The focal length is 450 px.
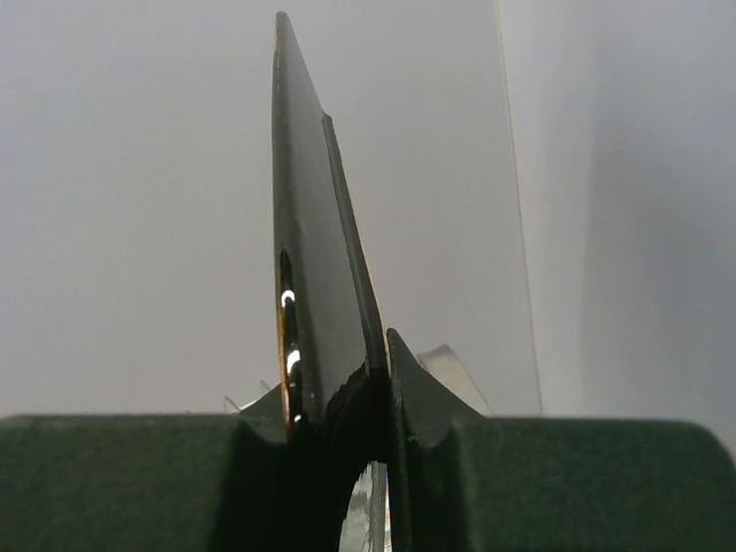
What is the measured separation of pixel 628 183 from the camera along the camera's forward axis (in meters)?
0.26

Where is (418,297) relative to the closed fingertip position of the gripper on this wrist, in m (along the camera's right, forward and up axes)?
(0.056, 0.351, 0.001)

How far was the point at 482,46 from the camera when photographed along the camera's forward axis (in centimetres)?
38.4

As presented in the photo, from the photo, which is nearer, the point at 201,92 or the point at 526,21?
the point at 526,21

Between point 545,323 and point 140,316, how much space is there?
0.42 m

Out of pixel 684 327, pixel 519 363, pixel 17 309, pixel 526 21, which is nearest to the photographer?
pixel 684 327

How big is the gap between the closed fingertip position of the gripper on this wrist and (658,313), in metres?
0.21

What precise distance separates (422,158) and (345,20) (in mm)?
131

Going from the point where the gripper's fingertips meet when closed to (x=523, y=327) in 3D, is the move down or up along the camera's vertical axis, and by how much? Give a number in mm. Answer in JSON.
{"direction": "down", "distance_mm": 36}

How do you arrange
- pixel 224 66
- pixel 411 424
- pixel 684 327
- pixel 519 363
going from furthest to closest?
pixel 519 363 → pixel 224 66 → pixel 684 327 → pixel 411 424

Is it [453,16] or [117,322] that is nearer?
[453,16]

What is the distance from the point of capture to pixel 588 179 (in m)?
0.30

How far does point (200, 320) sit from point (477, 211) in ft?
1.02

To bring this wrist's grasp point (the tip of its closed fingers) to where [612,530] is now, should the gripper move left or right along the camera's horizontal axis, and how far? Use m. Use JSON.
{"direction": "right", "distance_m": 0.017}

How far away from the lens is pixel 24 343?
46.7cm

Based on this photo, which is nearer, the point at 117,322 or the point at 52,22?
the point at 52,22

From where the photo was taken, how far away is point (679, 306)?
9.51 inches

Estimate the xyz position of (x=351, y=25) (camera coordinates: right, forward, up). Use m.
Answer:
(-0.014, 0.367, 0.209)

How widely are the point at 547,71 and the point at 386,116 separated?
0.14 m

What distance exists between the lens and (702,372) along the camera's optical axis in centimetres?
24.0

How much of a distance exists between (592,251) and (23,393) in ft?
1.95

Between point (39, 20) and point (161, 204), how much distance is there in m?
0.16

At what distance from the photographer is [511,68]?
0.37 meters

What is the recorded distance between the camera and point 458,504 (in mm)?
36

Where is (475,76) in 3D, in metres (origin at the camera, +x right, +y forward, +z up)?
(0.093, 0.390, 0.177)

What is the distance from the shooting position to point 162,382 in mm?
518

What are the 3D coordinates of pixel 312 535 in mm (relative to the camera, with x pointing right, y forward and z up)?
(-9, 69, -39)
